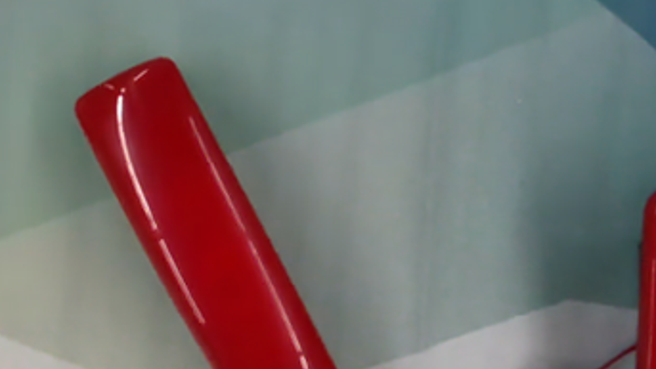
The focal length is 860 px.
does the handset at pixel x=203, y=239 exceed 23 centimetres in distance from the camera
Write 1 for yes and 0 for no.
1
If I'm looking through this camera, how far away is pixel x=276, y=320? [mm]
That's 375 millimetres.
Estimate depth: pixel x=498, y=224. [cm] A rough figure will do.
Its depth is about 41 centimetres.
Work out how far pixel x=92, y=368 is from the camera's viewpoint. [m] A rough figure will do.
I'd say 0.40 metres.
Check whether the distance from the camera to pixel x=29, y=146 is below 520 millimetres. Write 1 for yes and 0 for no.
1
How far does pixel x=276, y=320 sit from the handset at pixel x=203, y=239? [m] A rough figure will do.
Straight line: 0.05 metres.
